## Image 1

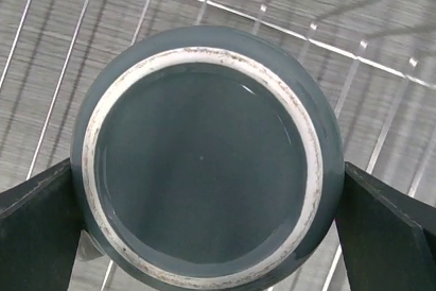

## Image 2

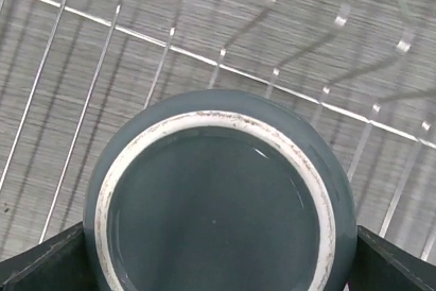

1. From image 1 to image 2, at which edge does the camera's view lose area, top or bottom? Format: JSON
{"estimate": "bottom"}
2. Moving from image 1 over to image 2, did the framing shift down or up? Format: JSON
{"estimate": "up"}
